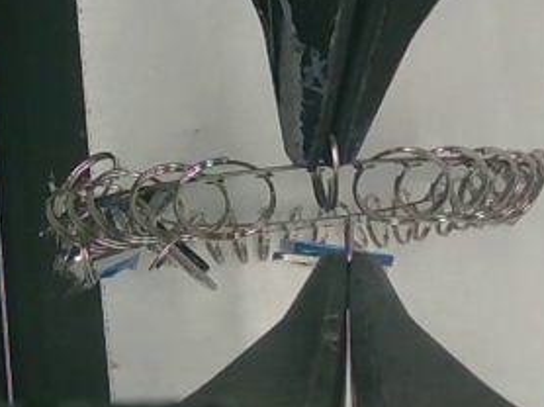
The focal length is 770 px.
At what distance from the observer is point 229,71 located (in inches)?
12.90

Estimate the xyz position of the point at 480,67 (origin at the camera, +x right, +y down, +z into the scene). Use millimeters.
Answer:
(97, -63, 347)

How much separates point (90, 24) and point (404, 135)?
0.141 m

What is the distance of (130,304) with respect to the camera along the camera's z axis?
30.7 centimetres

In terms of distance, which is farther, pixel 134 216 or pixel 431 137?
pixel 431 137

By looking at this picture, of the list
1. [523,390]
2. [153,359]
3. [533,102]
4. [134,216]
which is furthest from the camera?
[533,102]

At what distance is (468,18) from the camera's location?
0.350m

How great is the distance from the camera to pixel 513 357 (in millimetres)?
328

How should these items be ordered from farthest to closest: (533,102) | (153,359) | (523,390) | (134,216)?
(533,102), (523,390), (153,359), (134,216)

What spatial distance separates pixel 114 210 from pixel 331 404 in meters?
0.126

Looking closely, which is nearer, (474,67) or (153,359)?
(153,359)

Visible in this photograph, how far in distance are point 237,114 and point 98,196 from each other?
133 mm

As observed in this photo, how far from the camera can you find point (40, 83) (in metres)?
0.315

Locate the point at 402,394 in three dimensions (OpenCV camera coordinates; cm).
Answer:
(1.4, 2.1, 8.3)

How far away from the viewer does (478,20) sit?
13.81 inches

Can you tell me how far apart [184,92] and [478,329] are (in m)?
0.162

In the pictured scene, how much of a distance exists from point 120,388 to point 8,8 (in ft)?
0.518

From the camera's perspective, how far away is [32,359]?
0.984 ft

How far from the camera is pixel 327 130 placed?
0.149 meters

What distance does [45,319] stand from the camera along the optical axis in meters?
0.303

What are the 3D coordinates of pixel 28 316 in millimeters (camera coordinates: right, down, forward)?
(-92, 43, 302)

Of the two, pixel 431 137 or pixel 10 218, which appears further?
pixel 431 137

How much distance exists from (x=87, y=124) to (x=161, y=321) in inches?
3.33
